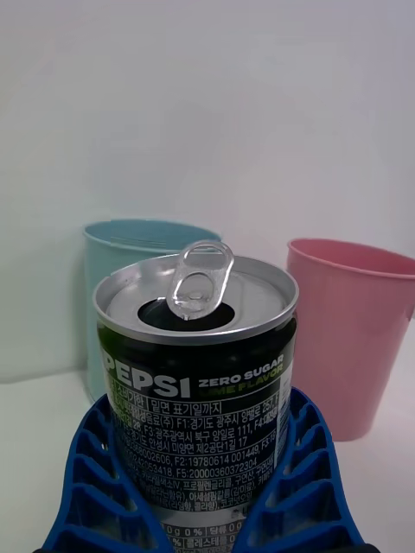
depth at point (45, 277): 44.2 cm
Euclidean distance point (72, 123) to point (45, 277): 19.4 cm
nearer item, point (206, 215) vs point (16, 446): point (16, 446)
